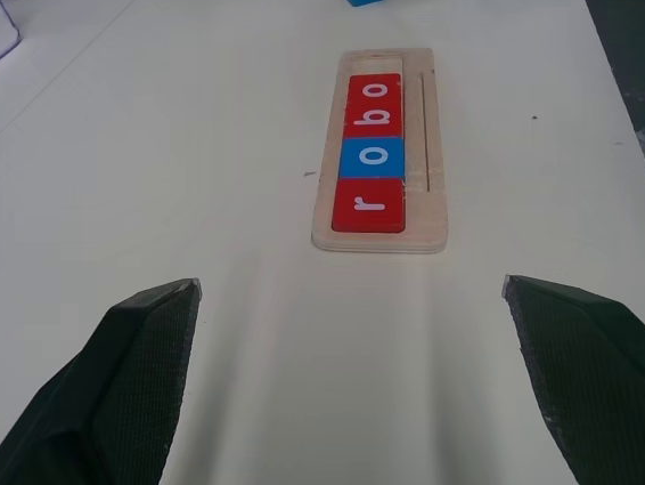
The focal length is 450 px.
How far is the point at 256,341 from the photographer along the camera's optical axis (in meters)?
0.17

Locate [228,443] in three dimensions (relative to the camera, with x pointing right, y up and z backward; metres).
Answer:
(-0.031, -0.066, -0.145)

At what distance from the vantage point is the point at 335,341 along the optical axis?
6.54 inches

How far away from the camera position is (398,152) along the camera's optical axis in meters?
0.22

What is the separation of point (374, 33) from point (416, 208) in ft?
0.57

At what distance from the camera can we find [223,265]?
19.7 centimetres

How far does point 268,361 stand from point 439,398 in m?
0.06

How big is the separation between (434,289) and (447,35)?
20.2 cm

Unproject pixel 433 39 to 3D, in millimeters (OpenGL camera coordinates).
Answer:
(73, 134, -300)

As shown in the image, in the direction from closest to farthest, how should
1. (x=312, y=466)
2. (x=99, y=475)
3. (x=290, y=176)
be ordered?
(x=99, y=475) → (x=312, y=466) → (x=290, y=176)

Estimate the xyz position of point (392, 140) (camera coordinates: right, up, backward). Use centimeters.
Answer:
(3.5, 5.1, -22.7)

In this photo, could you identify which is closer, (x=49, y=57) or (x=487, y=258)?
(x=487, y=258)

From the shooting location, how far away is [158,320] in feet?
0.26

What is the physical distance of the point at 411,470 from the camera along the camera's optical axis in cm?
13.4

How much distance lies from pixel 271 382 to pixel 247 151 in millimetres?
135

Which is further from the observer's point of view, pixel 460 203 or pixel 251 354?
pixel 460 203

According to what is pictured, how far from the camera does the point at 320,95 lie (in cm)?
27.2

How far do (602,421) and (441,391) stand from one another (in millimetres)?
82

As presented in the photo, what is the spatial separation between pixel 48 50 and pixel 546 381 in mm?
430

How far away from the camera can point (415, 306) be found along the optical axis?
0.565ft

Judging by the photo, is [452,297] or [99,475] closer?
[99,475]

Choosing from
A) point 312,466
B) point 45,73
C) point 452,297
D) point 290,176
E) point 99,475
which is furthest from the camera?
point 45,73

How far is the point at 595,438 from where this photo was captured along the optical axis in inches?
2.84
